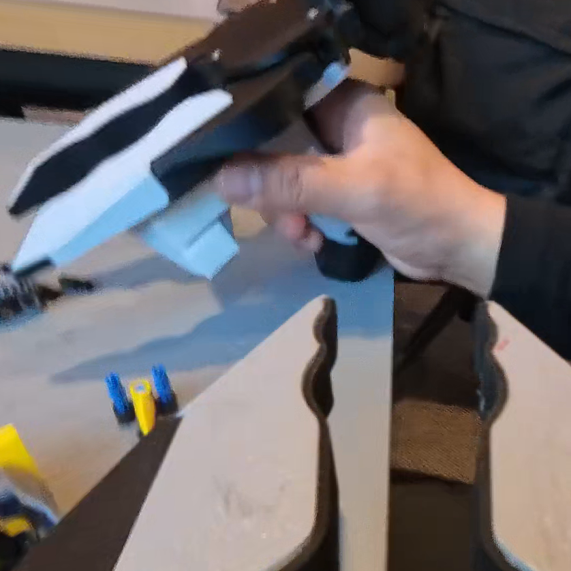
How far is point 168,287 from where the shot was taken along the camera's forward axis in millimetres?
308

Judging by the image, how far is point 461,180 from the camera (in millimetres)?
260

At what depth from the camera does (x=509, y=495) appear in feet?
0.23

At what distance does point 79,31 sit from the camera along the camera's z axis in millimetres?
435

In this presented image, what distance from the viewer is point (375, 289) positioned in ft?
0.99

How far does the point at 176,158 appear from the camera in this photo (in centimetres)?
21.5

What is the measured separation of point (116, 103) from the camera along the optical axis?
28.1 centimetres

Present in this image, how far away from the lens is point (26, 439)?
0.760 ft
